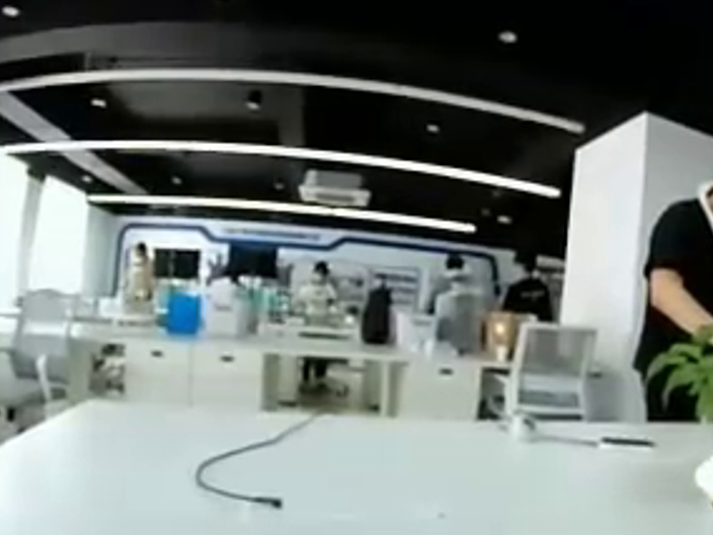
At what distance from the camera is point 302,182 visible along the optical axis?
531.3 cm

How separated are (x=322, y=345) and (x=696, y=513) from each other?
2.50 meters

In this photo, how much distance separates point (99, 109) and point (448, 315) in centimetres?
352.1

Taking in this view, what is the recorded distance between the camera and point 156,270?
5151mm

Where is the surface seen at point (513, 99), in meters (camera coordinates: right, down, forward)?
(0.999, -1.174, 3.403)

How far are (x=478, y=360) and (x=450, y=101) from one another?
1.82 metres

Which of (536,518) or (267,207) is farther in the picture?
(267,207)

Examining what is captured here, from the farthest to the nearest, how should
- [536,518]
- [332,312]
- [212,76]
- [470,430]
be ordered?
1. [332,312]
2. [212,76]
3. [470,430]
4. [536,518]

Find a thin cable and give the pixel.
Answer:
[204,468]

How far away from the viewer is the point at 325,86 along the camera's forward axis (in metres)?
3.85

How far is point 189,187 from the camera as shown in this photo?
5.62 metres

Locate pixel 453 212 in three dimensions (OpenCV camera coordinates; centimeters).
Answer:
(91.2, -53.4, 505.3)

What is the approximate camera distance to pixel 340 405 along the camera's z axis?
12.047 ft

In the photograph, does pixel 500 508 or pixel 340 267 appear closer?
pixel 500 508

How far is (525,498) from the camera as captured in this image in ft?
2.13

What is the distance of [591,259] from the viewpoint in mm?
3444

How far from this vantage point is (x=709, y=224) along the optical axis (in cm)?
141.0

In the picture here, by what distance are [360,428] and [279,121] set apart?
3.84m
